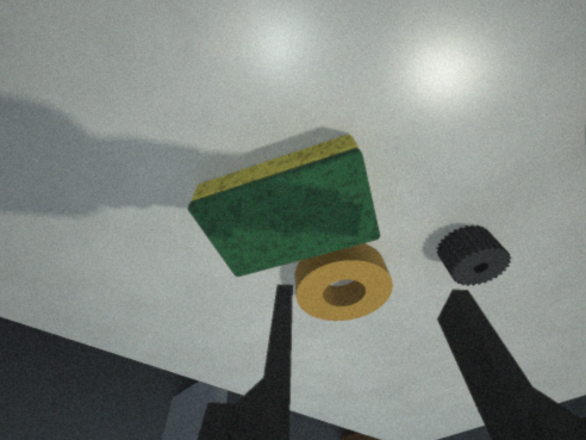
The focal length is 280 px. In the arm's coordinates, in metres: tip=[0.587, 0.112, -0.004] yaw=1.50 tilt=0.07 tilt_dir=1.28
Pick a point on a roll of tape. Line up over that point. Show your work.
Roll of tape: at (349, 293)
Going straight down, the gripper lands at: (345, 228)
Error right in the picture ≈ 0.017 m
Error up in the picture ≈ -0.083 m
Picture right, in the arm's axes = (cos(yaw), sin(yaw)) = (cos(1.50), sin(1.50)) = (0.071, 0.997)
Picture up, in the arm's axes = (-sin(yaw), cos(yaw)) = (-0.997, 0.071)
Move = error right × picture right + error up × picture up = 0.017 × (0.071, 0.997) + (-0.083) × (-0.997, 0.071) = (0.084, 0.011) m
Target = tip + move = (0.587, 0.112) + (0.084, 0.011) = (0.671, 0.123) m
Length of the move = √(0.084² + 0.011²) = 0.085 m
Lined up before the move (within 0.02 m)? 0.085 ≥ 0.02, so no
